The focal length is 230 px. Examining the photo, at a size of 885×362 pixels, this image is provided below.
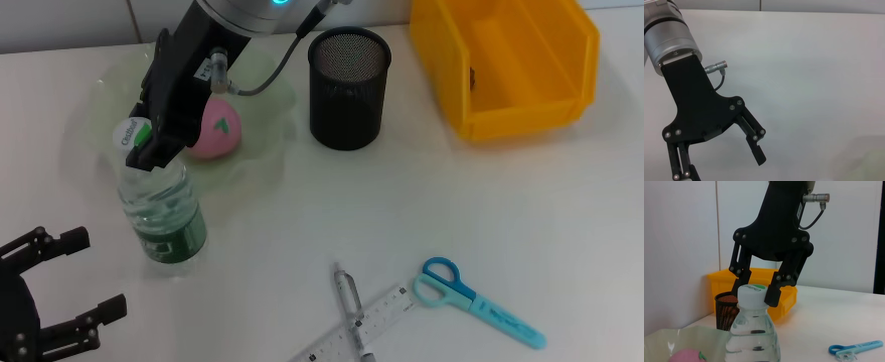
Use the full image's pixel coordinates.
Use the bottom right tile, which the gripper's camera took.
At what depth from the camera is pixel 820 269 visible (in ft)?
3.122

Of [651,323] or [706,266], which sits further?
[706,266]

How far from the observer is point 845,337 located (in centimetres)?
51.8

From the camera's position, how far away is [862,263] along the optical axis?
87.3 centimetres

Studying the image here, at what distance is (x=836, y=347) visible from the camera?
0.468 m

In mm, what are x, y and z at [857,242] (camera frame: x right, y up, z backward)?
(360, 111, -871)

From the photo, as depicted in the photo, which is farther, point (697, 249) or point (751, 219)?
point (751, 219)

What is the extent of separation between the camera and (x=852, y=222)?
87.1 centimetres

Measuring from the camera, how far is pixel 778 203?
238 millimetres

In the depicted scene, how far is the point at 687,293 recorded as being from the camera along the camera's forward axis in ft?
1.902

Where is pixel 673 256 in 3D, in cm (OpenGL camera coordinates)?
(-20.4, 3.7, -53.3)

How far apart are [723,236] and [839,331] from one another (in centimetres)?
41.1

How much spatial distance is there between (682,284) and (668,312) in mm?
72

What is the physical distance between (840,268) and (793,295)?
362mm

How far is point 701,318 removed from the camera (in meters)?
0.633

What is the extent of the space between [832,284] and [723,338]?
0.641 m

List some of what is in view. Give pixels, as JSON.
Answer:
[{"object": "bottle", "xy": [753, 339]}]

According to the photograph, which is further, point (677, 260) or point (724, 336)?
point (677, 260)
